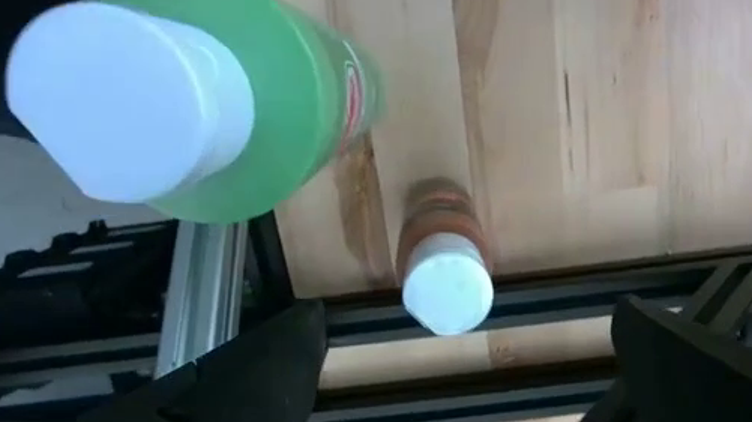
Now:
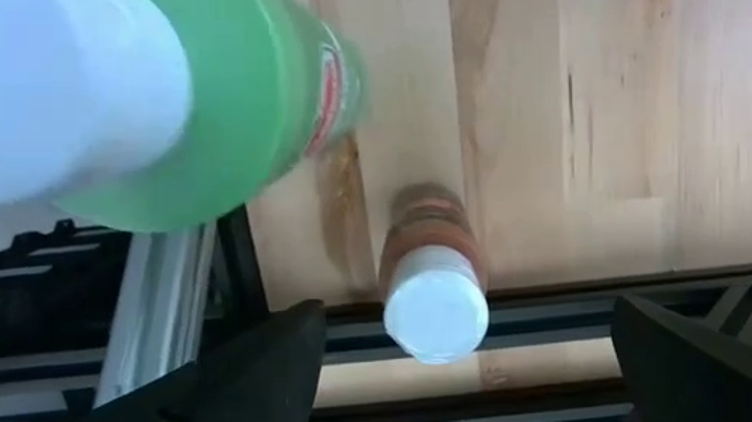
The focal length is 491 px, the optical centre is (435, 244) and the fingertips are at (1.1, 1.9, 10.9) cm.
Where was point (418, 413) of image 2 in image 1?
[432, 390]
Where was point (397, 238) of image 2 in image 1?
[411, 228]
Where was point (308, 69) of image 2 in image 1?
[337, 86]
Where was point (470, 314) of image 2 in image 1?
[476, 294]
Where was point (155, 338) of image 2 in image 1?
[202, 323]
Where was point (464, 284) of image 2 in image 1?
[472, 268]
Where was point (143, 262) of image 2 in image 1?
[187, 256]
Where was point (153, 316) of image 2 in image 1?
[199, 303]
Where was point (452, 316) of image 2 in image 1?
[460, 296]
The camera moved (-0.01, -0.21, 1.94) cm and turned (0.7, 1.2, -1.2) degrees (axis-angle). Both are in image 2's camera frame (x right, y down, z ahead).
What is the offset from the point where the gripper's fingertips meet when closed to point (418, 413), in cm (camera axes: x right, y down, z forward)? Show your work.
Same point in image 1: (432, 390)
Lens distortion: small
Without the rotation = (432, 390) rotated by (-0.7, -1.2, 1.2) degrees = (419, 396)
Disparity in y = 396 − 413 = -17 px
Pixels from centre = 396 − 244 = 152 px
Depth = (focal length × move down − pixels from centre × move ahead) / disparity = (491 × (-0.21) − 152 × 1.94) / (-17) = (-103.11 − 294.88) / (-17) = -397.99 / (-17) = 23.4 cm
Right of the camera = (x − centre x) × depth / focal length = (418 − 435) × 23.4 / 491 = -0.8 cm
Down from the camera = (y − centre y) × depth / focal length = (413 − 244) × 23.4 / 491 = 8.1 cm
Offset = (right, down, depth) − fingertips = (-0.8, 8.1, 23.4) − (1.1, 1.9, 10.9) = (-1.9, 6.2, 12.5) cm
Between the fingers? no
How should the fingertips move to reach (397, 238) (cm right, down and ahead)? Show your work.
Same point in image 1: (411, 228)
Lens distortion: small
Without the rotation = (411, 228) rotated by (-0.7, -1.2, 1.2) degrees = (401, 233)
Disparity in y = 233 − 238 = -5 px, too small to triangulate
Depth ≈ 15.5 cm
Right of the camera = (x − centre x) × depth / focal length = (397 − 435) × 15.5 / 491 = -1.2 cm
Down from the camera = (y − centre y) × depth / focal length = (238 − 244) × 15.5 / 491 = -0.2 cm
Offset = (right, down, depth) − fingertips = (-1.2, -0.2, 15.5) − (1.1, 1.9, 10.9) = (-2.3, -2.1, 4.6) cm
Between the fingers? no
